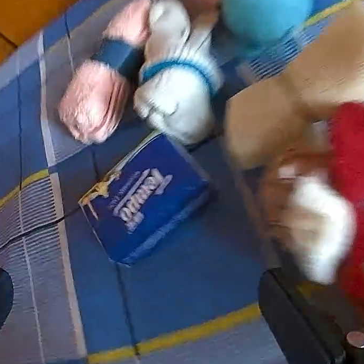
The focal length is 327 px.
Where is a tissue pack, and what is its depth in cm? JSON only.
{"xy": [147, 204], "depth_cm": 18.2}
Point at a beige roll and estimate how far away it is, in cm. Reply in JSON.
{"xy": [327, 71], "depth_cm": 12.6}
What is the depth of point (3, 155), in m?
0.32
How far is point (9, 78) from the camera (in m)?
0.37
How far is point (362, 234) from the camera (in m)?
0.10
